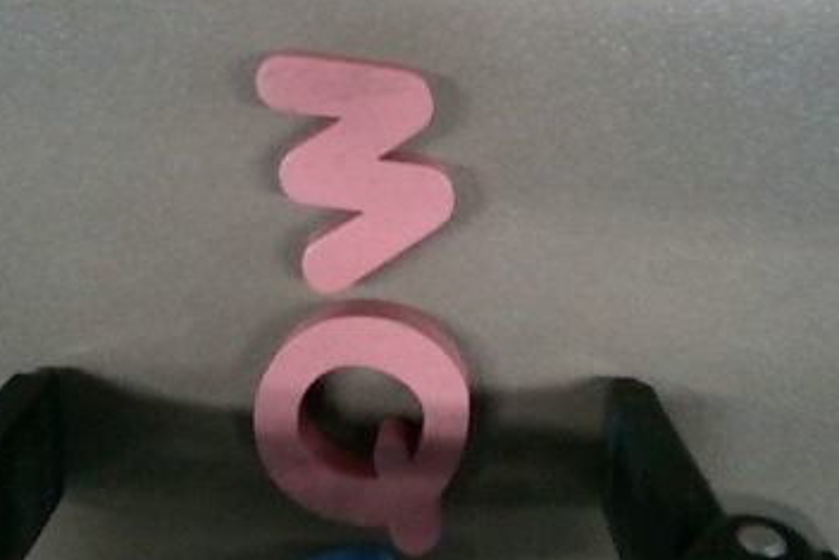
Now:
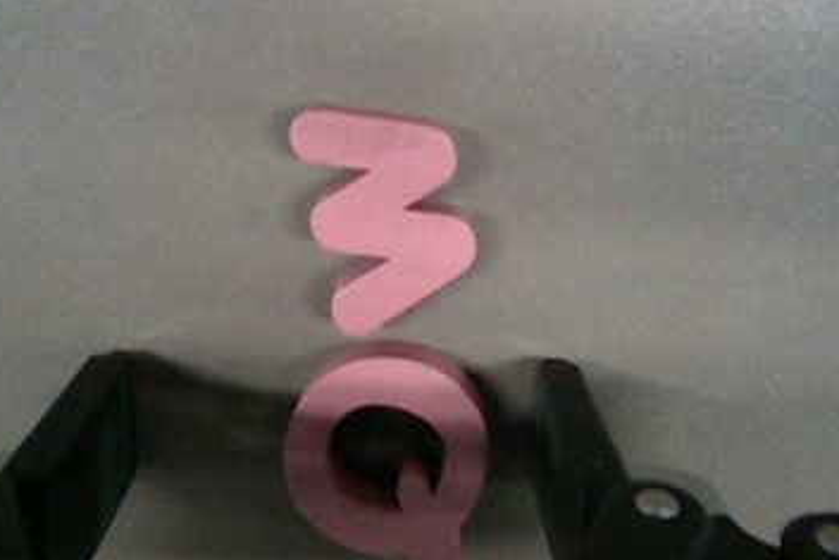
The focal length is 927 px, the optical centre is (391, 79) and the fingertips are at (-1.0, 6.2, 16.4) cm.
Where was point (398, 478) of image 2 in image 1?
[375, 442]
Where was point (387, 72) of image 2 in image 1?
[360, 17]
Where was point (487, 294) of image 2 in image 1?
[468, 250]
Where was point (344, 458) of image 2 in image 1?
[317, 422]
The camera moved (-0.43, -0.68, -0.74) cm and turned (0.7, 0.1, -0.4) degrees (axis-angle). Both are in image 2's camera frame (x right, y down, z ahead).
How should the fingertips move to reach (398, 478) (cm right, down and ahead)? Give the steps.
Same point in image 1: (375, 442)
Lens distortion: small
With the camera's turn undone = (375, 442) rotated by (-0.7, -0.1, 0.4) degrees = (371, 455)
Parallax in x = 371 − 398 = -27 px
Pixels from centre = 371 − 391 = -20 px
Depth = (focal length × move right − pixels from centre × move ahead) / parallax = (927 × (-0.43) − (-20) × (-0.74)) / (-27) = (-398.61 − 14.8) / (-27) = -413.41 / (-27) = 15.3 cm
Right of the camera = (x − centre x) × depth / focal length = (398 − 391) × 15.3 / 927 = 0.1 cm
Down from the camera = (y − centre y) × depth / focal length = (478 − 79) × 15.3 / 927 = 6.6 cm
From the fingertips = (right, down, depth) − fingertips = (0.1, 6.6, 15.3) − (-1.0, 6.2, 16.4) = (1.1, 0.4, -1.1) cm
Between the fingers? yes
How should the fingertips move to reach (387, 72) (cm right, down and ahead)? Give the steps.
Same point in image 1: (360, 17)
Lens distortion: small
With the camera's turn undone = (360, 17) rotated by (-0.7, -0.1, 0.4) degrees = (359, 28)
Parallax in y = 28 − 72 = -44 px
Pixels from centre = 28 − 79 = -51 px
Depth = (focal length × move down − pixels from centre × move ahead) / parallax = (927 × (-0.68) − (-51) × (-0.74)) / (-44) = (-630.36 − 37.74) / (-44) = -668.1 / (-44) = 15.2 cm
Right of the camera = (x − centre x) × depth / focal length = (387 − 391) × 15.2 / 927 = -0.1 cm
Down from the camera = (y − centre y) × depth / focal length = (72 − 79) × 15.2 / 927 = -0.1 cm
From the fingertips = (right, down, depth) − fingertips = (-0.1, -0.1, 15.2) − (-1.0, 6.2, 16.4) = (0.9, -6.3, -1.2) cm
Between the fingers? no
